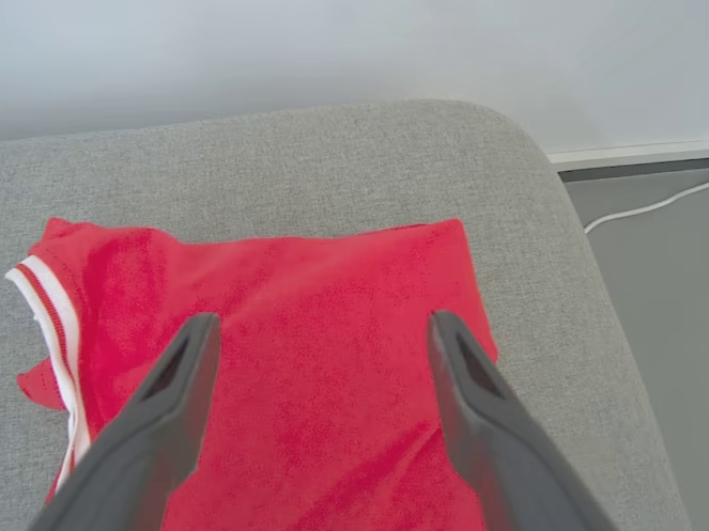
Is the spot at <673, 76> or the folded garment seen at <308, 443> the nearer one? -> the folded garment seen at <308, 443>
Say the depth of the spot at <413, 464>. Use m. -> 0.200 m
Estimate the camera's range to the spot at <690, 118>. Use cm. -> 58.2 cm
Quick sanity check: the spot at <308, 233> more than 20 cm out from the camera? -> yep
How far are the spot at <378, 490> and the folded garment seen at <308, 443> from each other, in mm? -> 31 mm
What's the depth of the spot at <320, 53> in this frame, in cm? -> 42.5 cm
